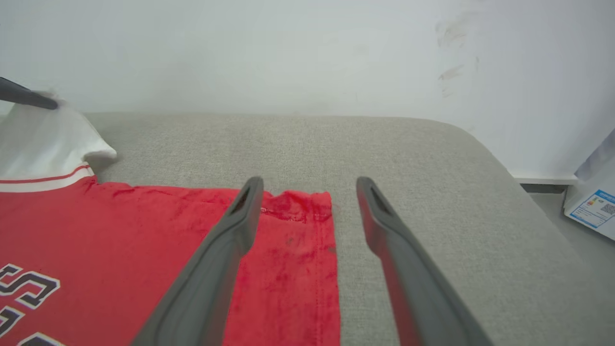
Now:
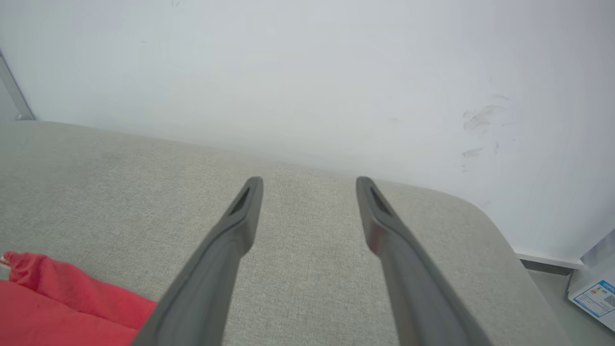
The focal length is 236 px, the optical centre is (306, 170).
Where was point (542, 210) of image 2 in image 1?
[532, 126]
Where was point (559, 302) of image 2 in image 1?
[558, 221]
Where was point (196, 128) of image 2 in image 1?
[145, 99]
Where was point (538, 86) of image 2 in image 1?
out of view
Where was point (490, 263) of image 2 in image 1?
[475, 178]
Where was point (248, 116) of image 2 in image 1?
[198, 73]
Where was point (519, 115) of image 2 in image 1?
[496, 19]
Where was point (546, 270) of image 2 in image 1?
[541, 191]
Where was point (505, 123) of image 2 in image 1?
[483, 31]
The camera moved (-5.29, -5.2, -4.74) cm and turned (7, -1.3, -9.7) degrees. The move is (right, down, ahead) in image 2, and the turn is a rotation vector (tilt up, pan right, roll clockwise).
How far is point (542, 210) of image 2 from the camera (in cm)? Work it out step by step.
In image 1: (532, 126)
Lens distortion: too large to triangulate
Estimated depth: about 64.1 cm
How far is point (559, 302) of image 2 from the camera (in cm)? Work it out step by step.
In image 1: (558, 221)
Lens distortion: too large to triangulate
Estimated depth: about 70.8 cm
